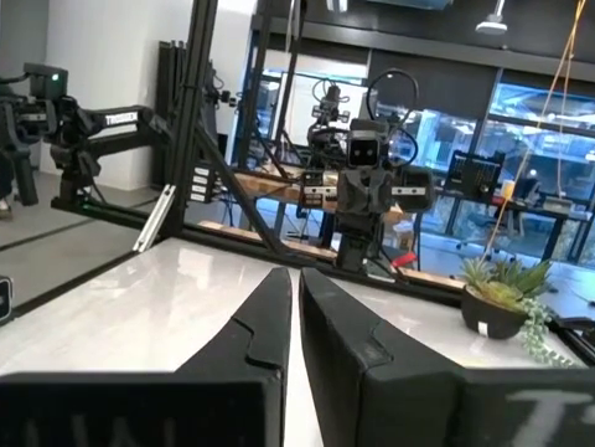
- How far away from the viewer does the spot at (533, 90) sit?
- 3967 mm
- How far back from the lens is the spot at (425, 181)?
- 594 mm
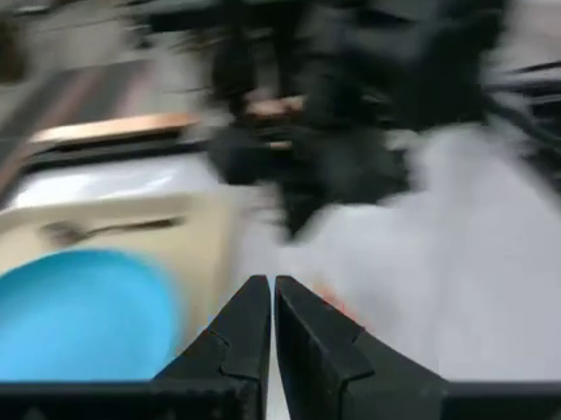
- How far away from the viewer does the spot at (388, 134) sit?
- 267 mm
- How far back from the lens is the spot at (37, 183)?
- 641 mm
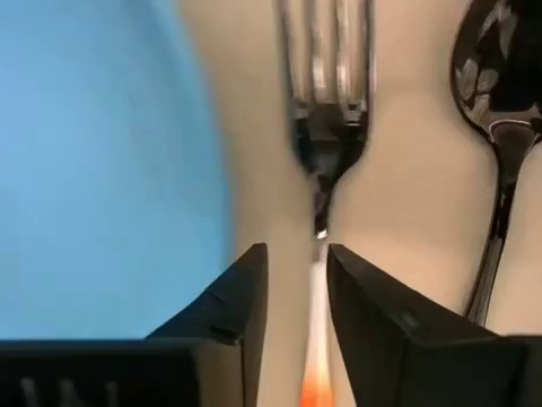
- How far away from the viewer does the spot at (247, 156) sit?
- 125 mm
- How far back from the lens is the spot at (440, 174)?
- 110 mm
